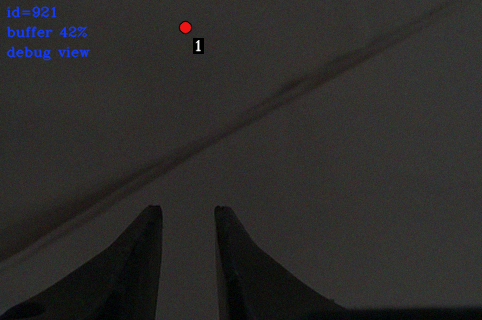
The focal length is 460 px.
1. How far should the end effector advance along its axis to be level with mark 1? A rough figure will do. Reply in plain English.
Roughly 5in ahead of the tips.
